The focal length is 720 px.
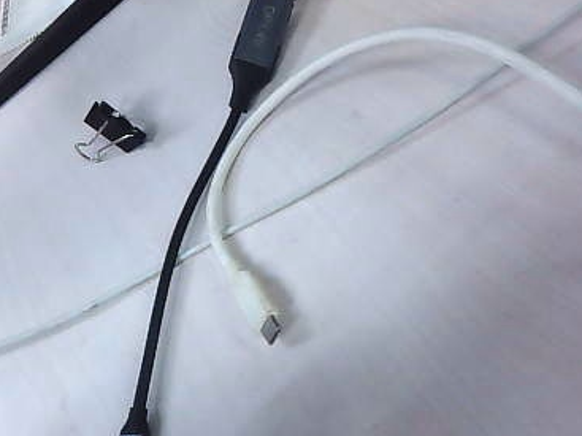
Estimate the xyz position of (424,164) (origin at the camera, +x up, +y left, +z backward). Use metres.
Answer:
(0.019, -0.048, -0.269)

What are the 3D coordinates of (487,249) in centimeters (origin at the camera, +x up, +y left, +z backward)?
(-1.0, -6.3, -24.0)

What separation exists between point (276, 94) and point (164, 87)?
7.3 cm

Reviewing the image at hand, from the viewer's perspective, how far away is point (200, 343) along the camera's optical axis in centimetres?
26.7

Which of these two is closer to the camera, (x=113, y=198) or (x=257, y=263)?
(x=257, y=263)

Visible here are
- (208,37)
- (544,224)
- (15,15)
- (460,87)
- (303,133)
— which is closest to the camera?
(544,224)

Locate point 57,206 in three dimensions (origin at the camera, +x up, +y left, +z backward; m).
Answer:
(0.006, 0.114, -0.345)

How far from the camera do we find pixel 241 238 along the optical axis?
28.6 cm

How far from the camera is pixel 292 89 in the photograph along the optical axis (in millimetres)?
315

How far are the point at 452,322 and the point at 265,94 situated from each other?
142 millimetres

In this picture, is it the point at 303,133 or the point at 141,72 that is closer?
the point at 303,133

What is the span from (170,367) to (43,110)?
0.640 ft

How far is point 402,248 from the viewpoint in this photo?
254 millimetres

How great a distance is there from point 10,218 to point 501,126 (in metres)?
0.237

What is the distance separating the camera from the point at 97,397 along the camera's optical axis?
27.3cm

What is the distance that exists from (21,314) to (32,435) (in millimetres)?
61

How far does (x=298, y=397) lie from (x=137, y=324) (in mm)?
81

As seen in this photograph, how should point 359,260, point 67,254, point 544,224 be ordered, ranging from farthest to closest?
point 67,254, point 359,260, point 544,224

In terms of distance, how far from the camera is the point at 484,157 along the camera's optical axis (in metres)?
0.259

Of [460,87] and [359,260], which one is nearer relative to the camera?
[359,260]

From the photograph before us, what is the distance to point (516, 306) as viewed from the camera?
22.6 cm

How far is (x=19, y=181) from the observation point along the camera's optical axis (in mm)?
369

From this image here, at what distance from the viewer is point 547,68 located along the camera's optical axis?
0.268 meters
